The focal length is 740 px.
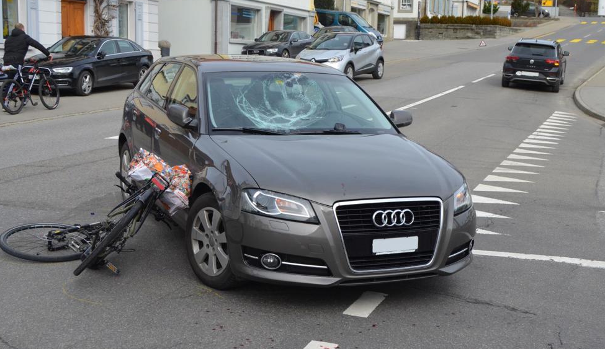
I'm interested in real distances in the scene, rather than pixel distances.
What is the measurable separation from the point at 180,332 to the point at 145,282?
3.22 ft

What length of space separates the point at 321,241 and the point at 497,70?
98.0 feet

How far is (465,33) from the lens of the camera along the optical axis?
65.5 m

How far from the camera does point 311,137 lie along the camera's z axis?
571cm

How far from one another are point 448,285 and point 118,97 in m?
15.7

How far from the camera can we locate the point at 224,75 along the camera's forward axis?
20.5 feet

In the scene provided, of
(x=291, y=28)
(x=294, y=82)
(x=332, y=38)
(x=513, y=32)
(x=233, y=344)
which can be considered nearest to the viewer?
(x=233, y=344)

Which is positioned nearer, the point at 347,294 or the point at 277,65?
the point at 347,294

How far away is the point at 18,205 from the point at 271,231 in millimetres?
3898

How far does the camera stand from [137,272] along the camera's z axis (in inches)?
215

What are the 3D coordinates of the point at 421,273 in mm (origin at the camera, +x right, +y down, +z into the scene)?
(772, 647, 4842)

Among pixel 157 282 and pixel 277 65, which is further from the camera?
pixel 277 65

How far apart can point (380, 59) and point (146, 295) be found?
74.0 ft

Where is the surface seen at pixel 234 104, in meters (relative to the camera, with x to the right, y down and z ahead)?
(-0.55, -0.57, 6.01)

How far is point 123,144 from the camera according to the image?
25.9 feet

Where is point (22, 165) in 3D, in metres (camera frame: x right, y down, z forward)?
(-3.65, -0.11, 9.72)

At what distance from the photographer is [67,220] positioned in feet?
22.6

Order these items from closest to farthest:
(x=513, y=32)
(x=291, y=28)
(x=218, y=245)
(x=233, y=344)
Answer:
(x=233, y=344) → (x=218, y=245) → (x=291, y=28) → (x=513, y=32)

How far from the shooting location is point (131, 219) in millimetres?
5223

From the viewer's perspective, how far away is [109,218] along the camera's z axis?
5.58 m

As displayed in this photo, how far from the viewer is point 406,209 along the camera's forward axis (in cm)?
471

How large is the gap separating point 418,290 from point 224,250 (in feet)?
4.67
